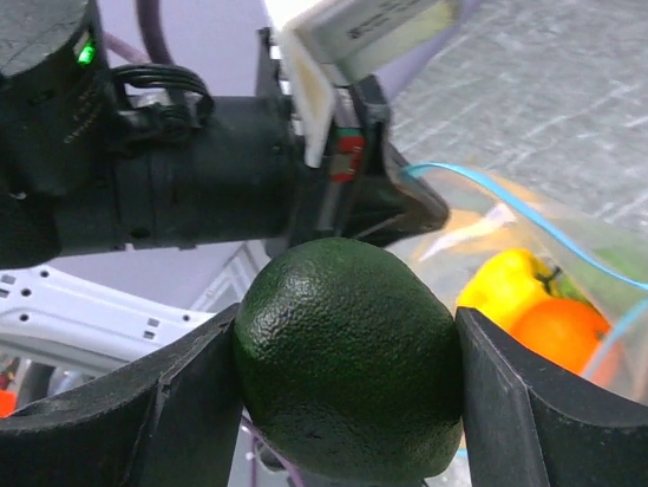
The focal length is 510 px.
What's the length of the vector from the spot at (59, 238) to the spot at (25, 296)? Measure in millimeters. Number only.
251

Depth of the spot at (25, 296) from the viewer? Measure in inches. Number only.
15.6

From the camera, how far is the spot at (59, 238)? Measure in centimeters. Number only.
18.4

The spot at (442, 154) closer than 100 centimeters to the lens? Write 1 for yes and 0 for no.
1

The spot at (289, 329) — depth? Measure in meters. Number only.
0.116

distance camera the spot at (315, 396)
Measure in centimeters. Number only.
11.4

